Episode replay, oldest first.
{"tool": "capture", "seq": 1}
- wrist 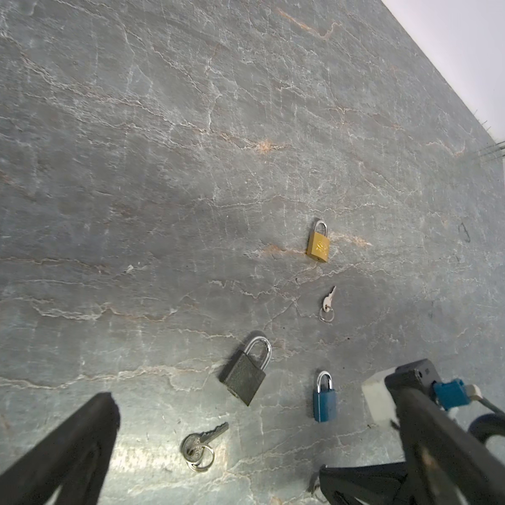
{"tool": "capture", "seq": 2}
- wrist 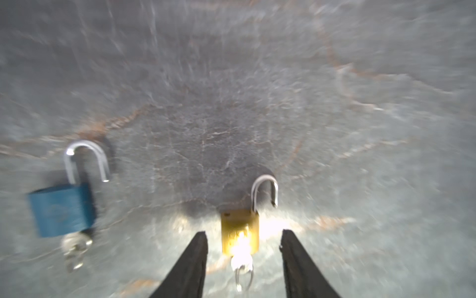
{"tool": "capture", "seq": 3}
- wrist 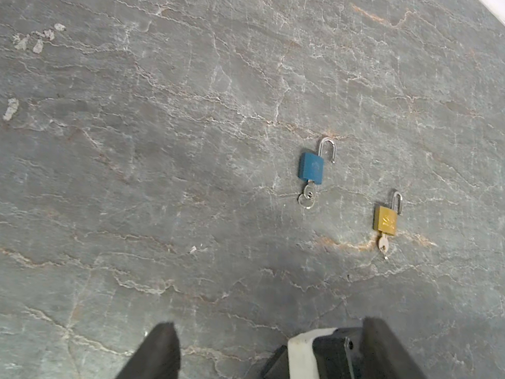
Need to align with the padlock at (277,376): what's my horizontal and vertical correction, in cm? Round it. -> 1 centimetre to the right, 19 centimetres down.
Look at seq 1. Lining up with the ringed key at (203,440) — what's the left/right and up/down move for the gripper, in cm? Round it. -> 4 centimetres to the left, 13 centimetres down.
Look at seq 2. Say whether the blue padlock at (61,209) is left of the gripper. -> Yes.
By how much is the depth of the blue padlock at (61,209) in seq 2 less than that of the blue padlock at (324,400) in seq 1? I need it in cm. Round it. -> 19 centimetres.
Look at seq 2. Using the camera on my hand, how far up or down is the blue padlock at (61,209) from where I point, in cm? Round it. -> 2 centimetres up.
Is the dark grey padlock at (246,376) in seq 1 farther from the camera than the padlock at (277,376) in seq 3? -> No.
